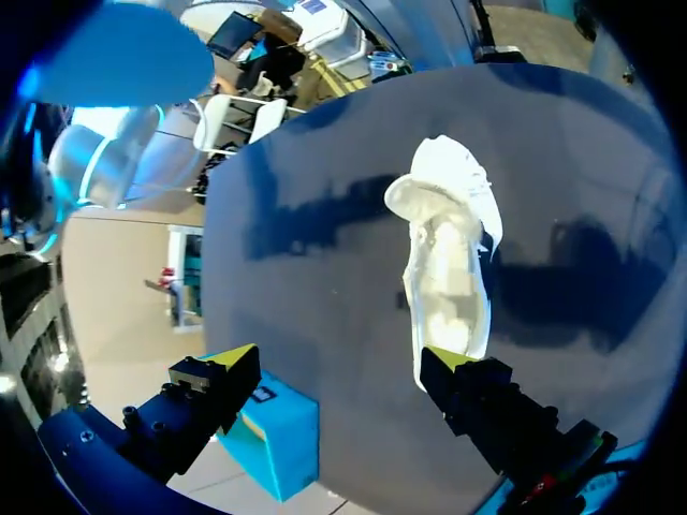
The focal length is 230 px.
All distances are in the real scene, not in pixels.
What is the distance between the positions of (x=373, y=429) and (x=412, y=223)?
1.190 feet

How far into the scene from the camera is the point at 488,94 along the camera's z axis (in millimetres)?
217

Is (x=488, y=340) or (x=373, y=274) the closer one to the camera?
(x=488, y=340)

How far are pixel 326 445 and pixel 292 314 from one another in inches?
12.59

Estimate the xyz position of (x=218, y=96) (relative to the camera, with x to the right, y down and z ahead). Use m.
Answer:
(-0.820, -1.113, 1.039)

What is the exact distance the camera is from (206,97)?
1144 mm

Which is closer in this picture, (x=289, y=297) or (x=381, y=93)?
(x=381, y=93)

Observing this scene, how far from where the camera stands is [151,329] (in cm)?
166.1

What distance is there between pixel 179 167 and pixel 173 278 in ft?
3.20

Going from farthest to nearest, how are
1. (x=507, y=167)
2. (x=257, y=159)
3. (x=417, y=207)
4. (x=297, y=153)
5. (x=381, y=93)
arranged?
(x=257, y=159)
(x=297, y=153)
(x=381, y=93)
(x=507, y=167)
(x=417, y=207)

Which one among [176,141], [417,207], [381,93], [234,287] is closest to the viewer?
[417,207]

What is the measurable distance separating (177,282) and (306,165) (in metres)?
1.45

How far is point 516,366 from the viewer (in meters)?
0.20

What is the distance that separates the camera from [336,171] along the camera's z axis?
387mm

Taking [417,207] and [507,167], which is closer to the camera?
[417,207]

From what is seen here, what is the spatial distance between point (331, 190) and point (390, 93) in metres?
0.22

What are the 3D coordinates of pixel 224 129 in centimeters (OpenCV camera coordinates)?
(-96.4, -110.5, 145.9)

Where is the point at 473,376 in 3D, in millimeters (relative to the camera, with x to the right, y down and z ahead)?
(46, 39, 62)

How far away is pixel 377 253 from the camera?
1.107ft

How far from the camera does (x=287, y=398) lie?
1.348 ft

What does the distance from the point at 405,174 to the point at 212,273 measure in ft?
2.32

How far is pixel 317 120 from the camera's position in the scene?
42.2 cm

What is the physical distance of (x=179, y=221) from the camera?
1.66 meters
